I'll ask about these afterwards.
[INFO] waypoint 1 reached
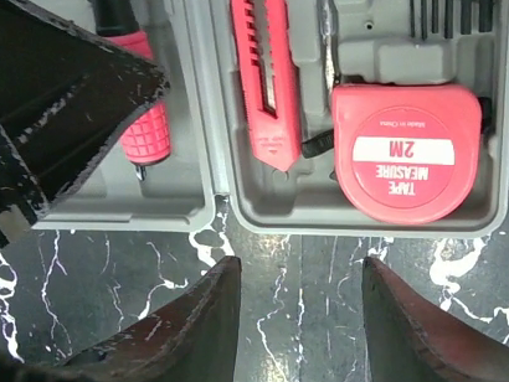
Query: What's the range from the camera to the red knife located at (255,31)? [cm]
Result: About 21.0 centimetres.
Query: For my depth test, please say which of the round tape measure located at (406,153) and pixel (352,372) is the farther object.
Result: Pixel (352,372).
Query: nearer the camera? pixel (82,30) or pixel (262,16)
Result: Pixel (82,30).
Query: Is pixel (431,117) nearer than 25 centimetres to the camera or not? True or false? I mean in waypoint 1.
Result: True.
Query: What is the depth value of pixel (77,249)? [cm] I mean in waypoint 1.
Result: About 30.7 centimetres.
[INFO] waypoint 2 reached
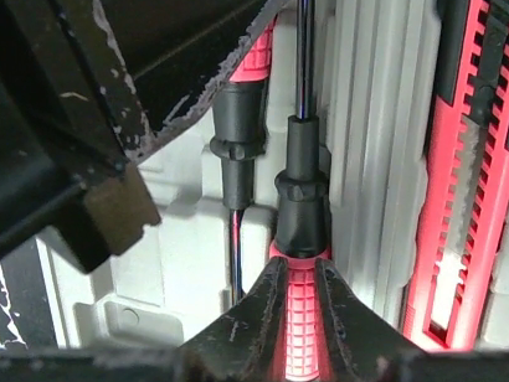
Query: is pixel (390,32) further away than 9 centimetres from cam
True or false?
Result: True.
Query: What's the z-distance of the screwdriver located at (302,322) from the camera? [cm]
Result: About 15.5 centimetres.
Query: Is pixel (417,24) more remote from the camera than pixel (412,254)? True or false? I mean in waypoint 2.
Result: False.
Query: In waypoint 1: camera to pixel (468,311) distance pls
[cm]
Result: About 23.4 centimetres.
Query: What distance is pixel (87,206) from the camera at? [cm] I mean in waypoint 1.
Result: About 27.6 centimetres.
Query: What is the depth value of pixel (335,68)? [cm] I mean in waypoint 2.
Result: About 13.2 centimetres.
